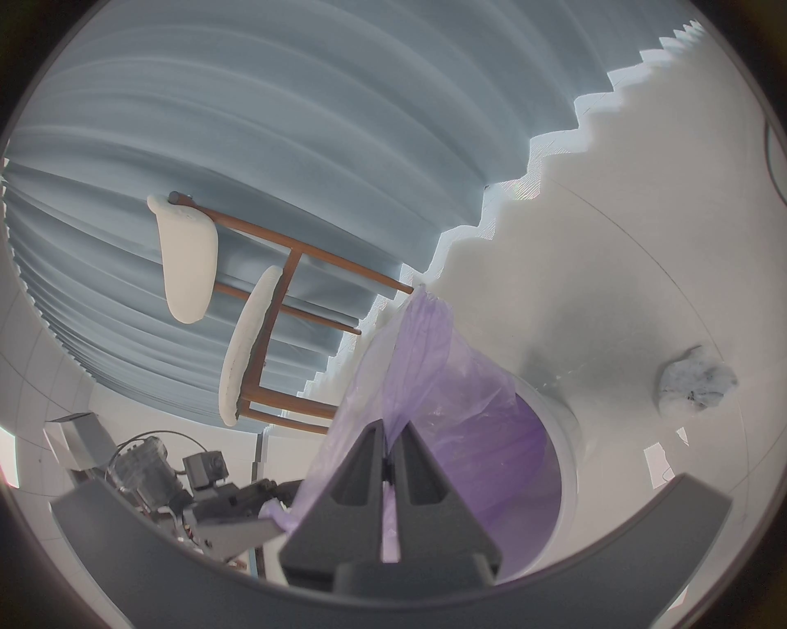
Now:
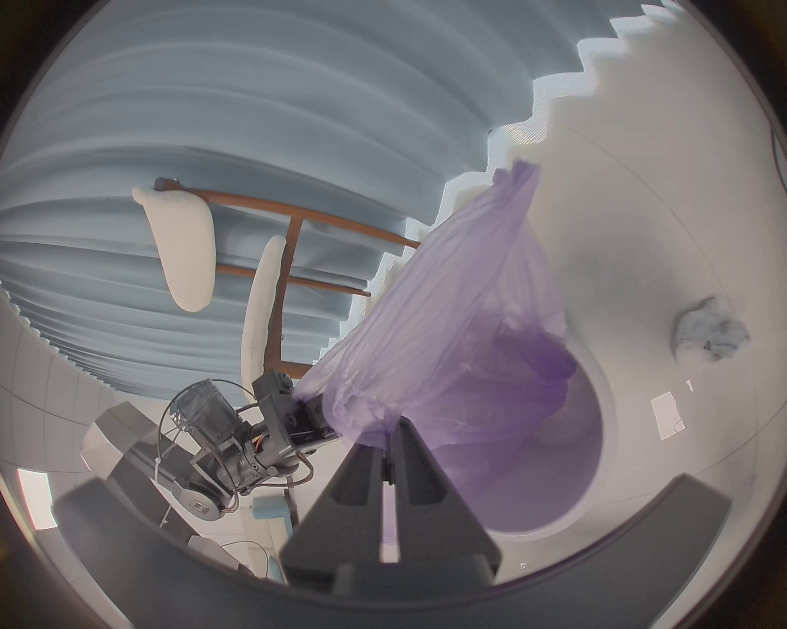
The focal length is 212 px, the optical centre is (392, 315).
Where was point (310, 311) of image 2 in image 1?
[299, 342]
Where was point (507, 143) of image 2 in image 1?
[501, 199]
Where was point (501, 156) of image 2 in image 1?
[494, 211]
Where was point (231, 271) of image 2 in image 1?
[228, 291]
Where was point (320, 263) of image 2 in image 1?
[315, 296]
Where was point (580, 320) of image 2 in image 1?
[560, 375]
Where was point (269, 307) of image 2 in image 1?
[255, 332]
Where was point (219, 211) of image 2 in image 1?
[225, 232]
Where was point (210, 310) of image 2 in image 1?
[201, 324]
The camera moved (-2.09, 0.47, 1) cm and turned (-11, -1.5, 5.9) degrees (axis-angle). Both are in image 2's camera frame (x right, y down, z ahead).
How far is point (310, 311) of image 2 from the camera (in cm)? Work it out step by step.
In image 1: (299, 342)
Lens distortion: small
Corrected for the turn = (299, 342) rotated by (11, 1.5, -5.9) degrees = (308, 310)
Parallax in x = 308 - 310 = -2 px, too small to triangulate
Depth ≈ 90.3 cm
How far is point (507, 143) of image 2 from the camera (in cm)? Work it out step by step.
In image 1: (501, 199)
Lens distortion: too large to triangulate
Depth ≈ 40.4 cm
